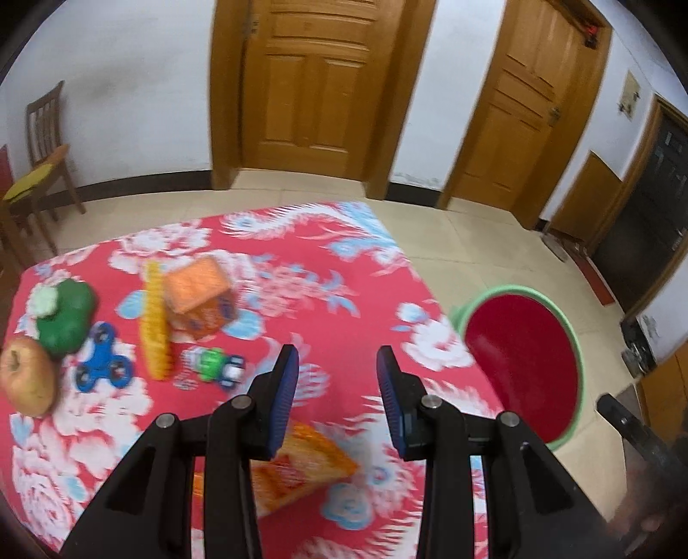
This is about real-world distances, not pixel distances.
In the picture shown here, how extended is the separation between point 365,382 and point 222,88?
1.357m

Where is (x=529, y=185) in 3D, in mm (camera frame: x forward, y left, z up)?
(1587, -1483, 775)

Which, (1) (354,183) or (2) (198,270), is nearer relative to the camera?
(2) (198,270)

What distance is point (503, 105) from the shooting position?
1155mm

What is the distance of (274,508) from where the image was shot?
11.2 centimetres

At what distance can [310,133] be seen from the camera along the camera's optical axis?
136.0cm

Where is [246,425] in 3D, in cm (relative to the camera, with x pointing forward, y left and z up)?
(6.8, 2.8, -4.2)

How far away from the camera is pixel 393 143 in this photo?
121.2cm

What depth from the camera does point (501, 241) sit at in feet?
4.819

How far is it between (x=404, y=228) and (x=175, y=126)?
52.71 inches

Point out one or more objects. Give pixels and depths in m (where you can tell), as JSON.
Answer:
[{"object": "orange carton", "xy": [201, 296], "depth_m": 0.174}, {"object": "red flowered tablecloth", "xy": [327, 301], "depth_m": 0.246}, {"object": "blue spinner", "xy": [101, 358]}, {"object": "green toy car", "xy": [216, 365], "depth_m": 0.170}, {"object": "wooden chair", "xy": [45, 148]}, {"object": "orange snack wrapper", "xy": [309, 462], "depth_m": 0.136}]

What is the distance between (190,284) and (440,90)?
139.0 centimetres

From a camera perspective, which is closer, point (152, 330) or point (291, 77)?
point (152, 330)

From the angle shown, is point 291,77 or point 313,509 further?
point 291,77

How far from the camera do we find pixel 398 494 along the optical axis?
140 mm

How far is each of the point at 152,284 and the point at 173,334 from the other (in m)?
0.054

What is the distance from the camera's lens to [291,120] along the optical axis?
50.90 inches

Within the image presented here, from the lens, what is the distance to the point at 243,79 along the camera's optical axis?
1.063m
